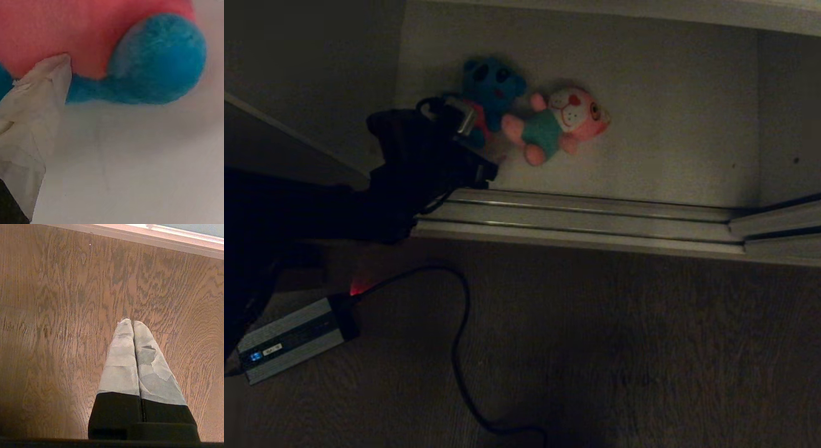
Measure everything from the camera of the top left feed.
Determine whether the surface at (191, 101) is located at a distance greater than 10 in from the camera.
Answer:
no
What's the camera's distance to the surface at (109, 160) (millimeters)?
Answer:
180 mm
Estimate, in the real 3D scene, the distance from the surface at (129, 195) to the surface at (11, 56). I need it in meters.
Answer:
0.089 m
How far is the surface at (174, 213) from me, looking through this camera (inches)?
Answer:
6.9 in
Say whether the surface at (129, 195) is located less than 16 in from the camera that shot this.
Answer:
yes
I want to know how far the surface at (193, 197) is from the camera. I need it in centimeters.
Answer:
17.4 cm
